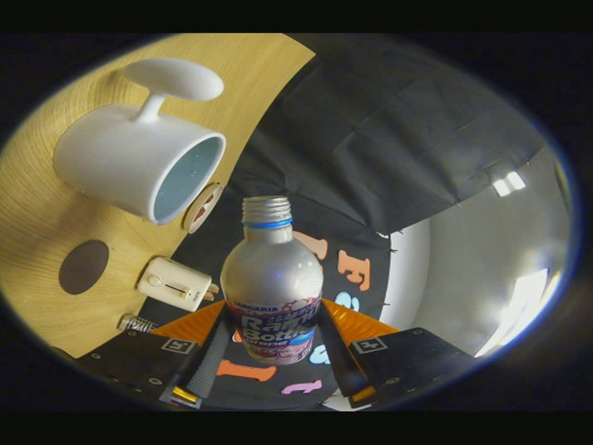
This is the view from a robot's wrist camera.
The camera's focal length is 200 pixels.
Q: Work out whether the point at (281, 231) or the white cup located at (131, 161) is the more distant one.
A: the point at (281, 231)
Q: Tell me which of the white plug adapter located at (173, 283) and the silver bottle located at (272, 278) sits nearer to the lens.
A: the silver bottle
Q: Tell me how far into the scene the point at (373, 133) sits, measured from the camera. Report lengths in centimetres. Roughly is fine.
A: around 69 cm
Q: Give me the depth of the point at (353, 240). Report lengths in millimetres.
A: around 1211 mm
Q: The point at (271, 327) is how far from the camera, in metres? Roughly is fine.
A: around 0.10 m
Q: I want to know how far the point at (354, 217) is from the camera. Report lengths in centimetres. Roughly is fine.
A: around 118 cm
